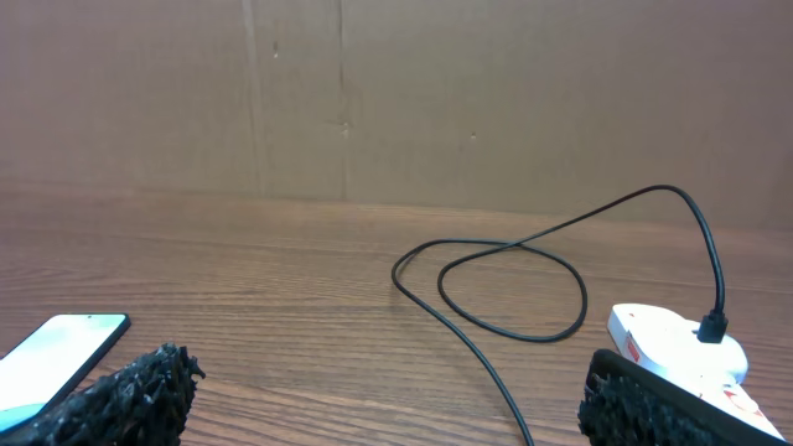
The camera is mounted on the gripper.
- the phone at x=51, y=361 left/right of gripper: left
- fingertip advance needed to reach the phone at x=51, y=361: 17.6 centimeters
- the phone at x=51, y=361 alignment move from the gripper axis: left 28.2 centimeters; down 16.9 centimeters
